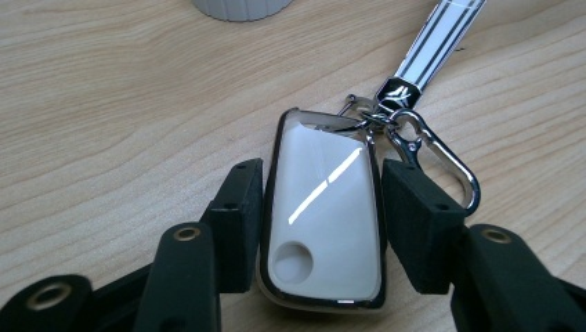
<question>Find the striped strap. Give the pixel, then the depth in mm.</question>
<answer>(x=442, y=38), 131 millimetres</answer>
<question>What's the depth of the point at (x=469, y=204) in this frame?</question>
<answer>110 millimetres</answer>
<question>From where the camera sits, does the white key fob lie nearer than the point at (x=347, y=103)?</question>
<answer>yes</answer>
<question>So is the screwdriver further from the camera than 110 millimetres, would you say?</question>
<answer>not visible</answer>
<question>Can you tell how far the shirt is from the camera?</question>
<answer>not in the image</answer>
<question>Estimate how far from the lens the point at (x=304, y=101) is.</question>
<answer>131 millimetres</answer>
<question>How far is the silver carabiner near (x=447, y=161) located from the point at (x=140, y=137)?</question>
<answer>124 millimetres</answer>
